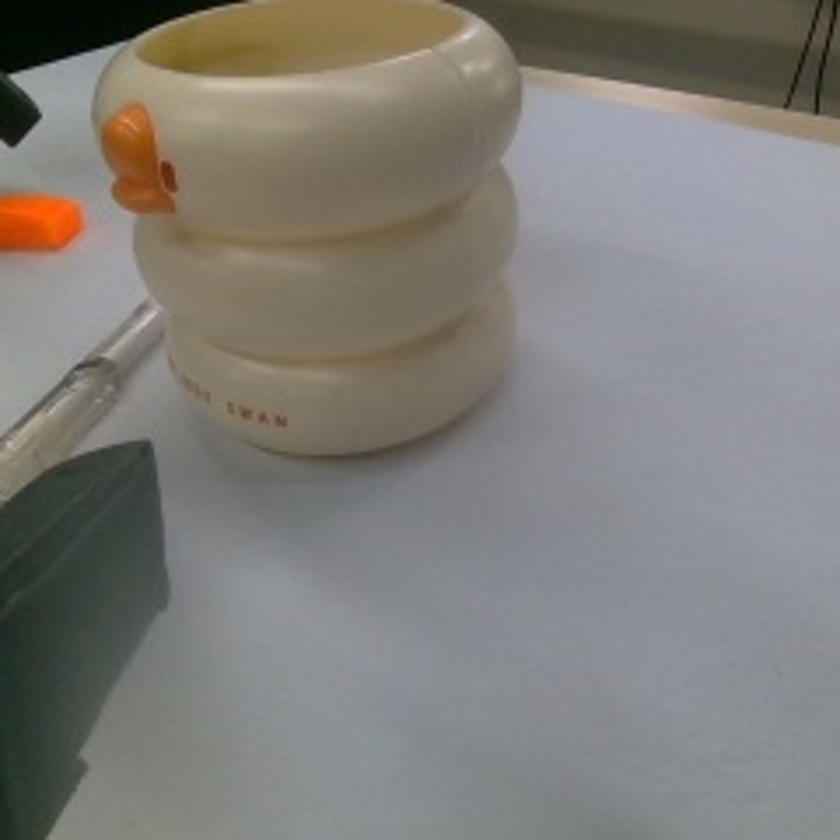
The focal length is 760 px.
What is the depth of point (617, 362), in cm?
23.8
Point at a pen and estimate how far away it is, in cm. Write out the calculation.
Position in the image: (47, 432)
Opposite edges: (36, 403), (75, 443)
Size in the image = √((75 - 36)² + (443 - 403)²) = 56 px
Actual size ≈ 1.6 cm
Depth = focal length · actual size / size in the image = 760 · 1.6 / 56 = 21.7 cm
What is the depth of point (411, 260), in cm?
17.5
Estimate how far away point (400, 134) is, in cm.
15.5
